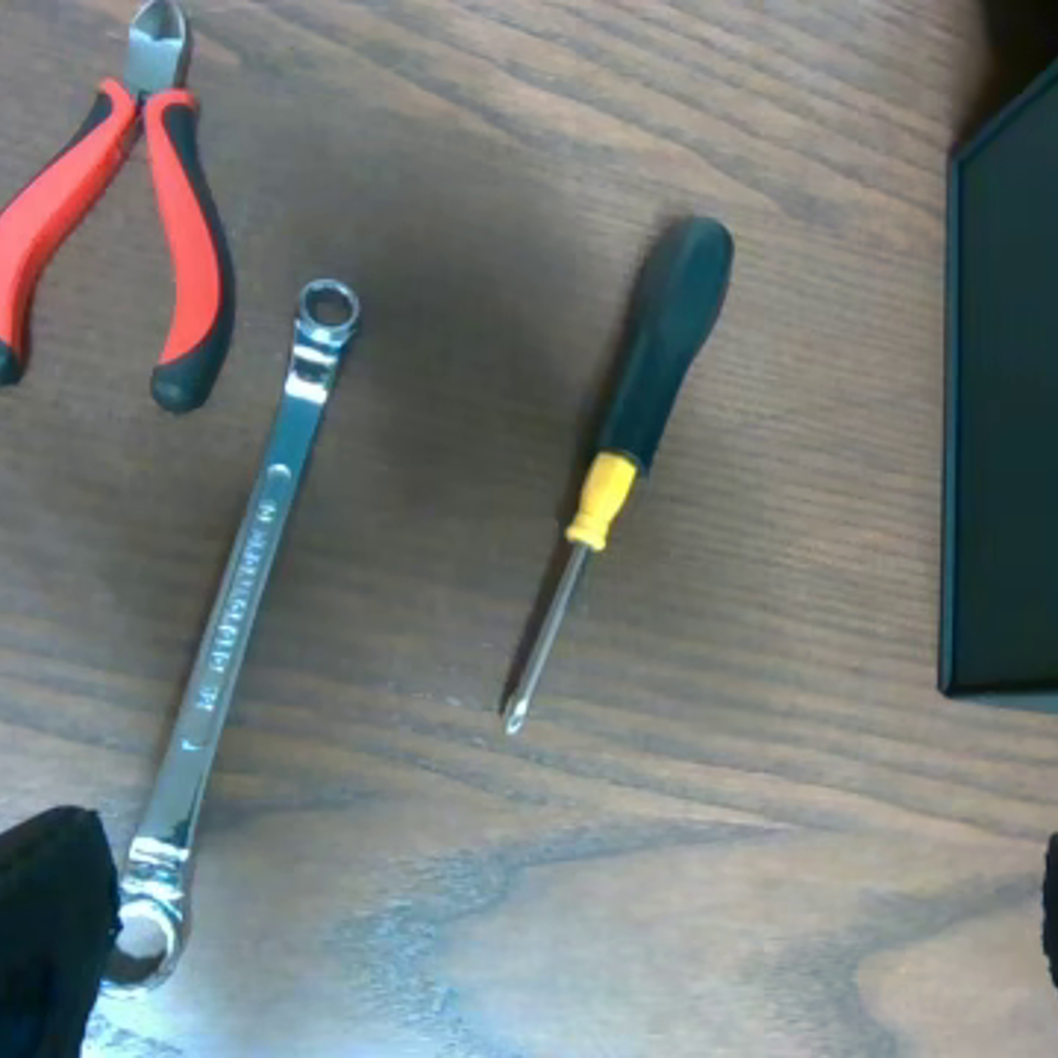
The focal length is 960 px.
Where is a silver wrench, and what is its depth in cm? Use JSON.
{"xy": [154, 883], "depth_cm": 20.3}
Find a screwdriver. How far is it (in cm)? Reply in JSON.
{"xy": [683, 280], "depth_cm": 25.7}
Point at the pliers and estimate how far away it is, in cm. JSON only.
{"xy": [36, 221], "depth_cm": 22.0}
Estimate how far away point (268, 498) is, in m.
0.225
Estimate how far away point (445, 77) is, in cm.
27.0
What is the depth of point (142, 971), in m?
0.201
